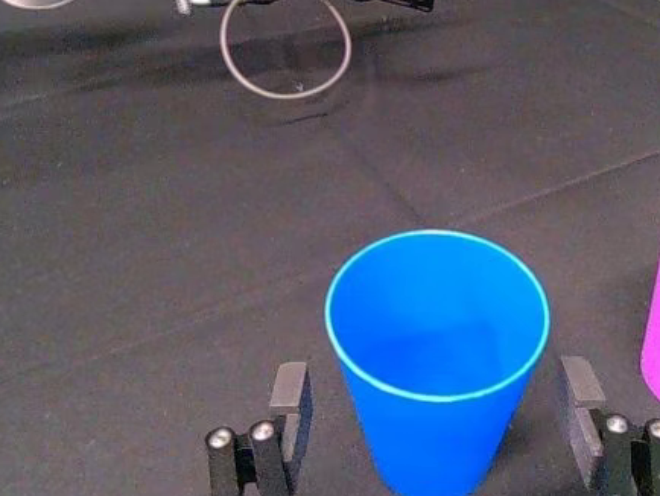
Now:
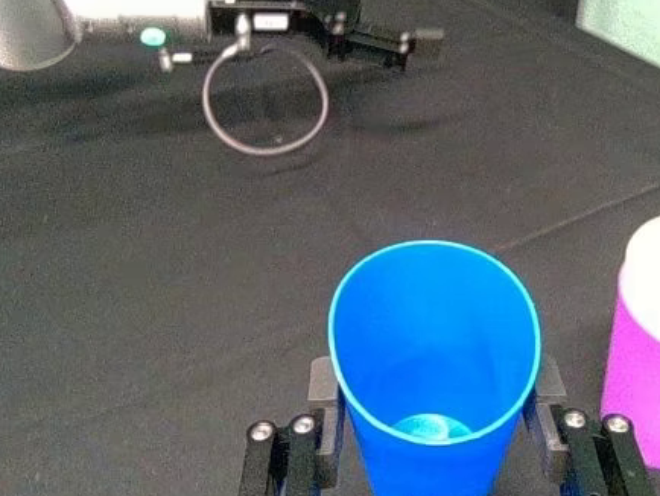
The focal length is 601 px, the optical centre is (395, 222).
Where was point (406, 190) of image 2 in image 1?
[432, 138]
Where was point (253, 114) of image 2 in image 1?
[274, 64]
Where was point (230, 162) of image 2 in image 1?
[249, 110]
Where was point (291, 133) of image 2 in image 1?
[313, 81]
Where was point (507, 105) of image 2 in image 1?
[538, 55]
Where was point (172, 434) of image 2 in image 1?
[185, 376]
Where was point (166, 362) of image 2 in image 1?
[180, 306]
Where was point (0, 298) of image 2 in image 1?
[13, 241]
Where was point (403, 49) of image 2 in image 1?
out of view
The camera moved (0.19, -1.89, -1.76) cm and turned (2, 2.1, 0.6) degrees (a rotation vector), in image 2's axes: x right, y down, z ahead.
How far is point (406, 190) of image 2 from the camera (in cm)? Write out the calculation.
Match in image 1: (432, 138)
Lens distortion: small
Without the rotation = (432, 138) rotated by (-2, -2.1, -0.6) degrees = (409, 159)
Parallax in y = 159 - 190 = -31 px
Pixels from centre = 159 - 222 = -63 px
Depth = (focal length * move down - pixels from centre * move ahead) / parallax = (601 * (-1.89) - (-63) * (-1.76)) / (-31) = (-1135.89 - 110.88) / (-31) = -1246.77 / (-31) = 40.2 cm
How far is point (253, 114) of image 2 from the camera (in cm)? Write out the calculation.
Match in image 1: (274, 64)
Lens distortion: small
Without the rotation = (274, 64) rotated by (-2, -2.1, -0.6) degrees = (250, 86)
Parallax in y = 86 - 114 = -28 px
Pixels from centre = 86 - 222 = -136 px
Depth = (focal length * move down - pixels from centre * move ahead) / parallax = (601 * (-1.89) - (-136) * (-1.76)) / (-28) = (-1135.89 - 239.36) / (-28) = -1375.25 / (-28) = 49.1 cm
